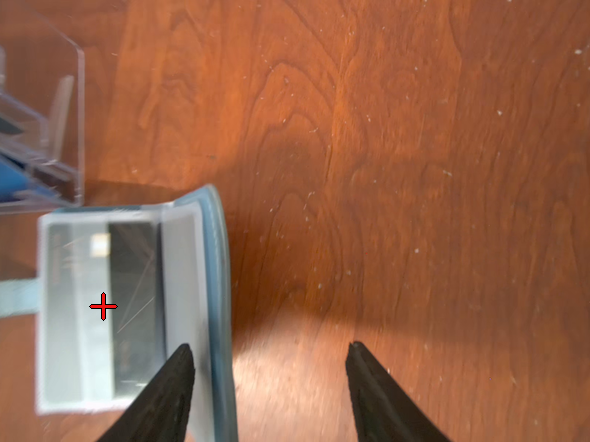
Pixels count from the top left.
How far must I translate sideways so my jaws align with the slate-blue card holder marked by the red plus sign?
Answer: 3.3 in to the left
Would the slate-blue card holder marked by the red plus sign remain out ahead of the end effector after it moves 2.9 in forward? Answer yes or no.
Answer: no
